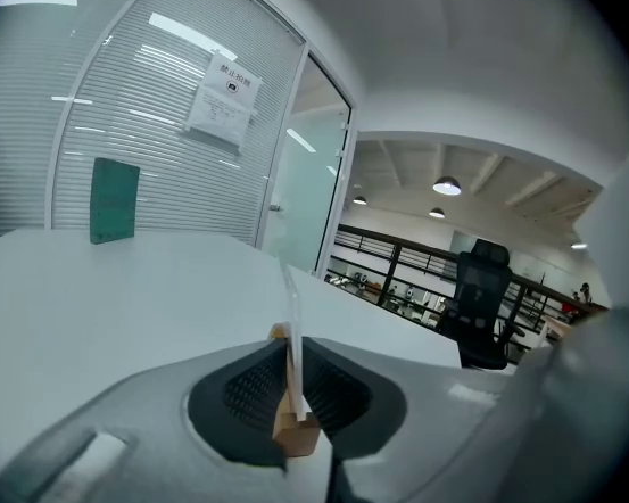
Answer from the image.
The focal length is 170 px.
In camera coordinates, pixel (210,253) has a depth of 0.502 m.
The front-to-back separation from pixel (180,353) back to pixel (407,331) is 0.194 m.
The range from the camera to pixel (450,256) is 1.443 m.
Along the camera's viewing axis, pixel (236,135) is 0.780 m out.
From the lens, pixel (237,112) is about 0.725 m away.
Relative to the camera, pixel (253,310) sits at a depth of 0.273 m.
